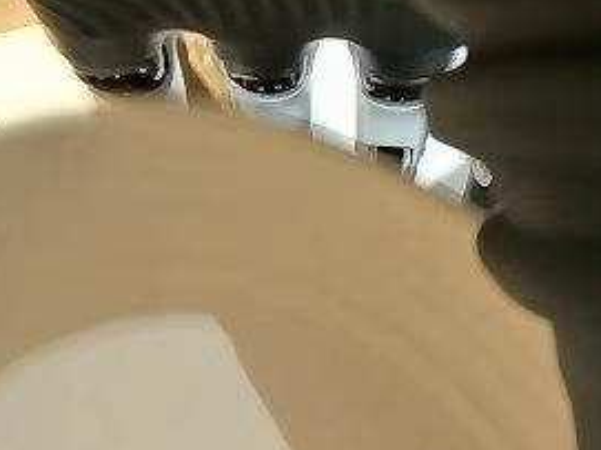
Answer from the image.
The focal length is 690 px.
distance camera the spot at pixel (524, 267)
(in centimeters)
~6.7 cm
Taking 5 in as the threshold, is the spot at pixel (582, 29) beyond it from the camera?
no
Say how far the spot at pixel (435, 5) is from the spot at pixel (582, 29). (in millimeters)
~15 mm
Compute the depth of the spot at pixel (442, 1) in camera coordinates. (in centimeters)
~6.6 cm
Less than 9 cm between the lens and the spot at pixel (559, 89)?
yes
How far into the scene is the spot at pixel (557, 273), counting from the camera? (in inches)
~2.5 in
